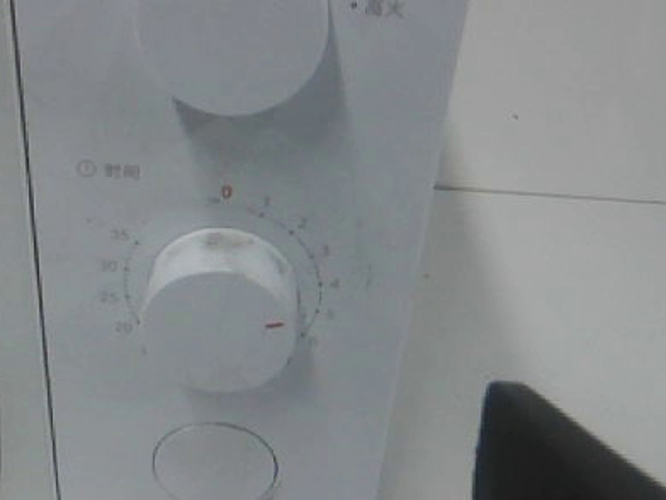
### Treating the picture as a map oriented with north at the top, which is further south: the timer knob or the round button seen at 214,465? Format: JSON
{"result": "the round button"}

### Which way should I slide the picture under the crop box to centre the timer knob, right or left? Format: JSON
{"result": "right"}

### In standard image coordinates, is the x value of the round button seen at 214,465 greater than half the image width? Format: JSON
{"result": "no"}

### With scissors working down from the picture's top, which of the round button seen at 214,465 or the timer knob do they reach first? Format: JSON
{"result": "the timer knob"}

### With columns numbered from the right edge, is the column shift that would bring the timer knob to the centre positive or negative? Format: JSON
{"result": "negative"}

